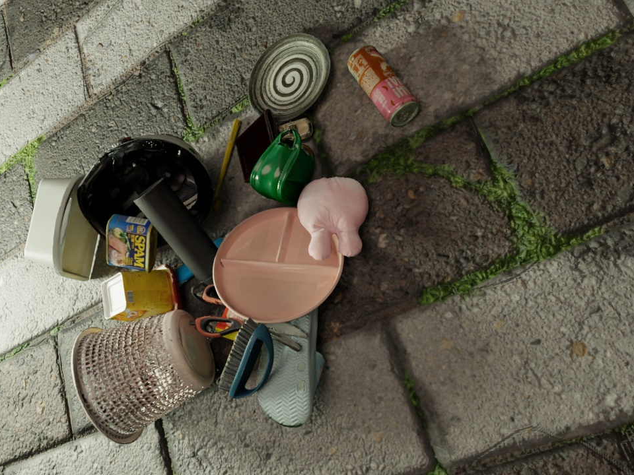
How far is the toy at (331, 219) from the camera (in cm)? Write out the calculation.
Opposite edges: (323, 177), (323, 260)
Physical span across the view ≈ 13.9 cm
Span in pixels = 260 - 177 = 83 px
Focal length ≈ 610 px
Distance = focal length * physical span / span in pixels = 610 * 13.9 / 83 = 102.2 cm
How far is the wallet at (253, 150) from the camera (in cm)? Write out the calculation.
Opposite edges: (268, 109), (245, 182)
Physical span across the view ≈ 14.4 cm
Span in pixels = sqrt((268 - 245)^2 + (182 - 109)^2) = 77 px
Distance = focal length * physical span / span in pixels = 610 * 14.4 / 77 = 114.1 cm
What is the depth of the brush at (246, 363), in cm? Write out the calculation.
Opposite edges: (264, 324), (237, 398)
Physical span across the view ≈ 12.7 cm
Span in pixels = sqrt((264 - 237)^2 + (398 - 324)^2) = 79 px
Distance = focal length * physical span / span in pixels = 610 * 12.7 / 79 = 98.1 cm
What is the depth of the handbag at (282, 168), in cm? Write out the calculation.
Opposite edges: (297, 130), (259, 193)
Physical span across the view ≈ 12.9 cm
Span in pixels = sqrt((297 - 259)^2 + (193 - 130)^2) = 74 px
Distance = focal length * physical span / span in pixels = 610 * 12.9 / 74 = 106.3 cm
